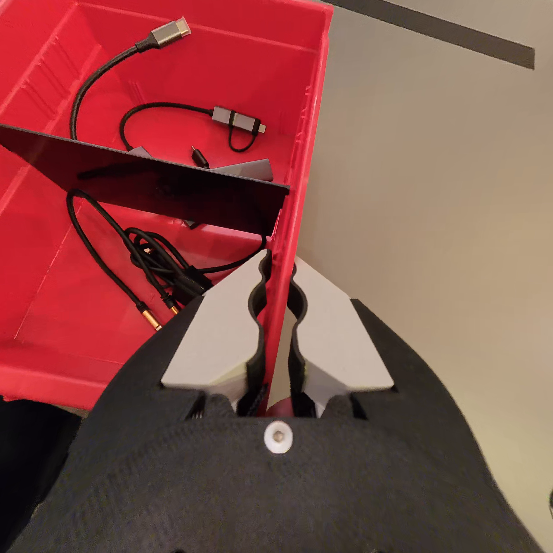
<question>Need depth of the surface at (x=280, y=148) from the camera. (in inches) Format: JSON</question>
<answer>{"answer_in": 9.8}</answer>
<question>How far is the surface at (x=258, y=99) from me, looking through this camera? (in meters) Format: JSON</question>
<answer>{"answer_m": 0.227}</answer>
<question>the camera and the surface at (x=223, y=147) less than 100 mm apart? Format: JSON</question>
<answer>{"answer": false}</answer>
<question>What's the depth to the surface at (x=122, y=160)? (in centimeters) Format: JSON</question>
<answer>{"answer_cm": 14.4}</answer>
